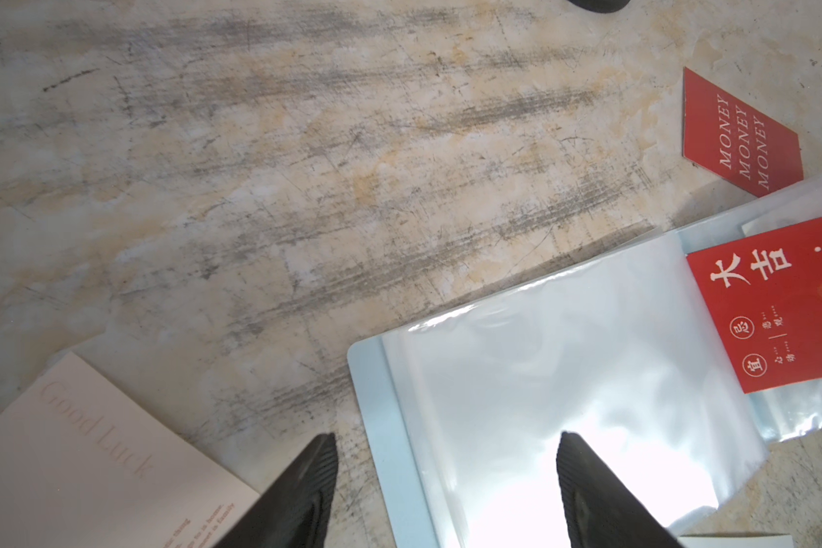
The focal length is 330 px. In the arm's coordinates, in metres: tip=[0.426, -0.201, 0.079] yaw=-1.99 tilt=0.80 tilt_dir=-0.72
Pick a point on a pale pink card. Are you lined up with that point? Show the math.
Pale pink card: pixel (102, 492)
Going straight down, the gripper lands at: (409, 422)
Offset right in the image ≈ -0.114 m
Offset up in the image ≈ -0.018 m
Image right, in the arm's axes = (cos(yaw), sin(yaw)) = (cos(-1.99), sin(-1.99)) = (-0.407, -0.913)
Image up, in the arm's axes = (-sin(yaw), cos(yaw)) = (0.913, -0.407)
Move = offset right × image right + offset up × image up = -0.114 × (-0.407, -0.913) + (-0.018) × (0.913, -0.407) = (0.030, 0.111) m
Target = tip + move = (0.426, -0.201) + (0.030, 0.111) = (0.456, -0.090) m
Distance to move = √(0.030² + 0.111²) = 0.115 m
Lined up (within 0.02 m)? 0.115 ≥ 0.02, so no
